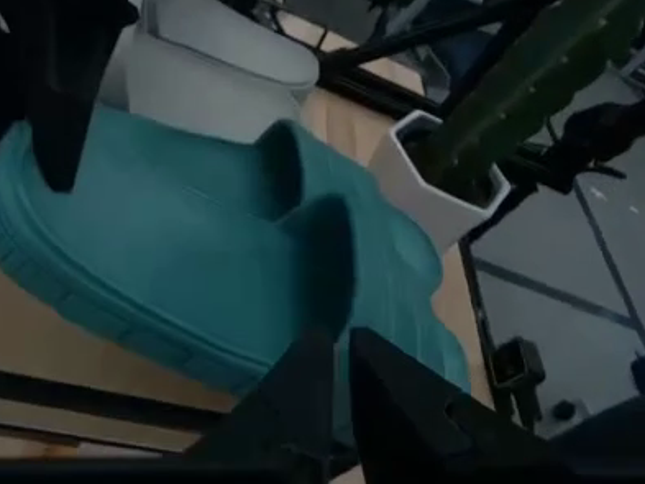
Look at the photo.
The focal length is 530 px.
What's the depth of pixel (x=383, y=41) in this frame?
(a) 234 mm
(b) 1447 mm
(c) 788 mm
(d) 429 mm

c

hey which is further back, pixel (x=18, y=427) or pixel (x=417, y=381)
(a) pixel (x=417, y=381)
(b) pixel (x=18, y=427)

b

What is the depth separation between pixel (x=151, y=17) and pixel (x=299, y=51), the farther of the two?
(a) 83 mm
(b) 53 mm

a

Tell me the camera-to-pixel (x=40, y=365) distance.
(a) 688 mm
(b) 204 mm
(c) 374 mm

c

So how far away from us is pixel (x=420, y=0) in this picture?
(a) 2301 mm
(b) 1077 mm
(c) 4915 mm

a

